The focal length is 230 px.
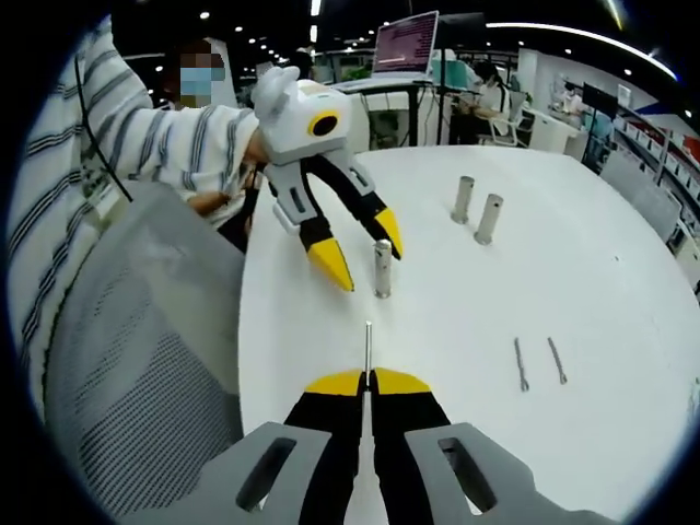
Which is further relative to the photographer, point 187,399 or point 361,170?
point 361,170

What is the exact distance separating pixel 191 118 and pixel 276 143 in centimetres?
15.0

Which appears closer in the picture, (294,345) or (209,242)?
(294,345)

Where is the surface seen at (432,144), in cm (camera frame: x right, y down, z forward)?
(64.7, -110.7, 181.8)

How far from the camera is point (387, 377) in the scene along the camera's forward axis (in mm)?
100

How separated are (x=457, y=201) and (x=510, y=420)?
0.864 ft

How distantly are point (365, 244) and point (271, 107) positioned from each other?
18.6 centimetres

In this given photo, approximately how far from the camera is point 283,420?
14.9 cm

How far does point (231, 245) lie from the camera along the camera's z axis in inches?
11.07

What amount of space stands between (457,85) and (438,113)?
0.360 m

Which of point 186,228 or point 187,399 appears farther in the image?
point 186,228

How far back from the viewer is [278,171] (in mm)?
182

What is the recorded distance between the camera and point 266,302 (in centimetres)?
23.1

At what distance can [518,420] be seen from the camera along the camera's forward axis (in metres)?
0.126

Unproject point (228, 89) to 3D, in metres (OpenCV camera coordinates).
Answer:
(-2.583, -3.471, 2.932)

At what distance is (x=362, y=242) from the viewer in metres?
0.283

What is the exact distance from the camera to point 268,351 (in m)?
0.193
